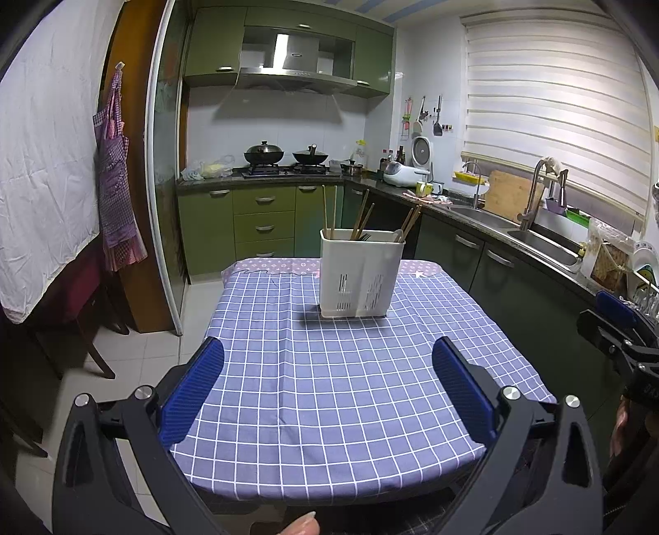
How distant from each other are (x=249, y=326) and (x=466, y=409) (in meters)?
0.42

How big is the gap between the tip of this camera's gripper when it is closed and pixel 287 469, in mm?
213

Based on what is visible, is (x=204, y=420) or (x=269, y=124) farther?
(x=269, y=124)

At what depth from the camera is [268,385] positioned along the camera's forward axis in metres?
0.33

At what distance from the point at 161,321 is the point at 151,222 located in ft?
2.12

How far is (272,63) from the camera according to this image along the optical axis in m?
1.54

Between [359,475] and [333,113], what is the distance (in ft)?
8.60

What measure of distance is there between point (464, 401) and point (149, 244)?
1.42m

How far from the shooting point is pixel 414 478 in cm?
20.5

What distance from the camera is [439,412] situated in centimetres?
29.1

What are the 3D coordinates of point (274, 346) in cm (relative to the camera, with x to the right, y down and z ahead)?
(-8.7, 12.7, 40.2)

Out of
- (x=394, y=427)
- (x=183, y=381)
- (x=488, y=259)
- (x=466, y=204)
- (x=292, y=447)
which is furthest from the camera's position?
(x=466, y=204)

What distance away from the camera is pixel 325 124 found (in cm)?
216.8

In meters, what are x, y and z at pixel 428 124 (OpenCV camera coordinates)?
(0.816, -1.170, 1.672)

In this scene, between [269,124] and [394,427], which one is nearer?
[394,427]

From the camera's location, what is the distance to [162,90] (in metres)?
0.92

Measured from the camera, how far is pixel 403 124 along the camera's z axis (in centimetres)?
193.7

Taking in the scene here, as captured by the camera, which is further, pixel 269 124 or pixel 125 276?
pixel 269 124

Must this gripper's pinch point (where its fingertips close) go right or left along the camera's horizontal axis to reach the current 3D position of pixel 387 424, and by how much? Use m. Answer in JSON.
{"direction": "right", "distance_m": 0.079}

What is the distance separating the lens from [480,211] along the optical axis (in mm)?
1268

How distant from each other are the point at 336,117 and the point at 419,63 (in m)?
0.99

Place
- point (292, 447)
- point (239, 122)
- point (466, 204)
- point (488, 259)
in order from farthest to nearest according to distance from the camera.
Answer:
point (239, 122), point (466, 204), point (488, 259), point (292, 447)

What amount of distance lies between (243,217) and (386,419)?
174.0cm

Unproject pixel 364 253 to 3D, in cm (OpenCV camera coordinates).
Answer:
(6.2, -2.8, 42.1)

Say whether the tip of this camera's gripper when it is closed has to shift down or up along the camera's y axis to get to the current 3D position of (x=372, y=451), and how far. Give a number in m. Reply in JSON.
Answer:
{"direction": "down", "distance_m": 0.183}

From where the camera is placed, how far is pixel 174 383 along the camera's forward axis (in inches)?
2.92

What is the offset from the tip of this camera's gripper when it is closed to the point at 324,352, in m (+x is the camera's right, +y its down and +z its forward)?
(-0.004, 0.099, 0.269)
